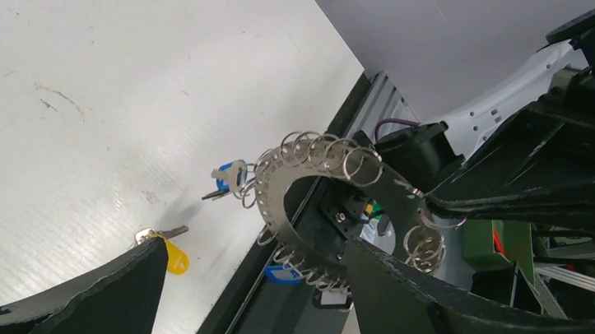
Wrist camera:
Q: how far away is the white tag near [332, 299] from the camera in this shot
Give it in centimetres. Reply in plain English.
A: Looks like 28.6 cm.
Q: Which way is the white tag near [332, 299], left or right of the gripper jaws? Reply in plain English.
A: Pretty sure it's right.
